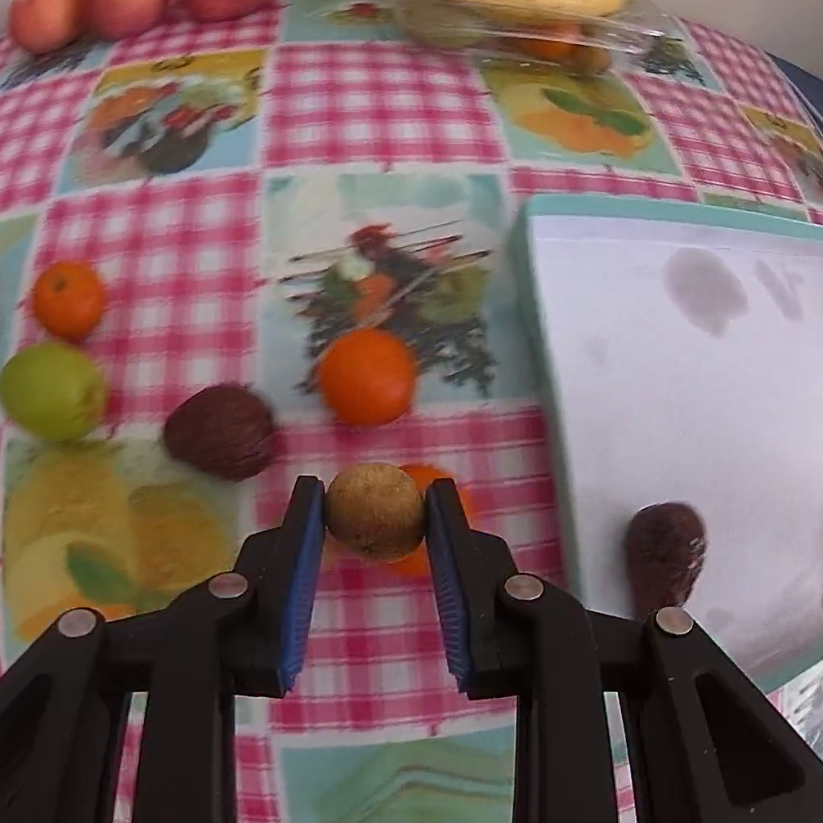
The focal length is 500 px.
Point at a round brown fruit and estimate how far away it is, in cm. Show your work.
Pixel: (375, 512)
Endpoints: (375, 463), (375, 560)
Size in pixels = 560 - 463 = 97 px
True size: about 2.3 cm
Distance from the camera = focal length * true size / size in pixels = 500 * 2.3 / 97 = 11.9 cm
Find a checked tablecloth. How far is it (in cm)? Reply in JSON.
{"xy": [377, 111], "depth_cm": 24.8}
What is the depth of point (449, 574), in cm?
8.3
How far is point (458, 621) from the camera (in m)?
0.071
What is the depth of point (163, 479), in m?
0.182
